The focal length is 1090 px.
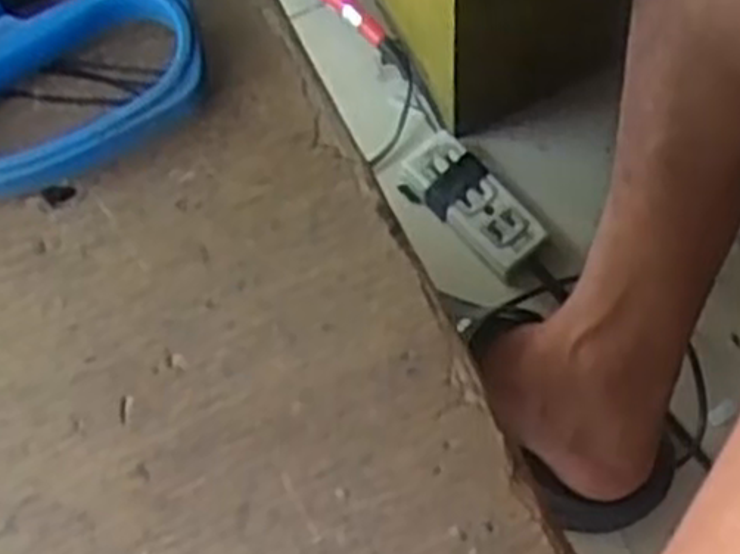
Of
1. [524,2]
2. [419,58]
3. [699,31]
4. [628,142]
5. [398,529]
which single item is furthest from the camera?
[419,58]

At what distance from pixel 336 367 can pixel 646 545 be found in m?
0.51

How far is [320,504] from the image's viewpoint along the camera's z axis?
21.7 centimetres

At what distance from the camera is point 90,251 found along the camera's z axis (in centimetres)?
24.0

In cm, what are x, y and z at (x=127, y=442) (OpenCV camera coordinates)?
(-4.9, 3.3, 22.4)

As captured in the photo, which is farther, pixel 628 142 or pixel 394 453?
pixel 628 142

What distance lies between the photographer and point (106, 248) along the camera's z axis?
240mm

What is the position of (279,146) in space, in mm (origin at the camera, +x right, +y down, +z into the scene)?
(-20, -29, 247)

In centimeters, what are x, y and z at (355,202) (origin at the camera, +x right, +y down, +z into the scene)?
(-0.3, -1.6, 24.0)

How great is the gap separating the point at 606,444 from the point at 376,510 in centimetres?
42.2

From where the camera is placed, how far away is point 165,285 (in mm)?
236

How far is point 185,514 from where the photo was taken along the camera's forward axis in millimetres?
219

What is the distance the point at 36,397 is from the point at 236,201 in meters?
0.06

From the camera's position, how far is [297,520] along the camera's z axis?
0.22 m

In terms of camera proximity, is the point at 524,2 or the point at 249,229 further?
the point at 524,2

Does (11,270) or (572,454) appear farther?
(572,454)

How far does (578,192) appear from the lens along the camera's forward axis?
786 mm

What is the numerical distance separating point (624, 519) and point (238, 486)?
0.50 m

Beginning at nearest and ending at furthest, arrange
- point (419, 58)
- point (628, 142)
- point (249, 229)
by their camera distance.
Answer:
point (249, 229)
point (628, 142)
point (419, 58)

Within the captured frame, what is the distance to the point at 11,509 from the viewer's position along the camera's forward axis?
22.1 cm

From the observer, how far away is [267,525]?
8.53 inches

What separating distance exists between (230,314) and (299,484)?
0.04m
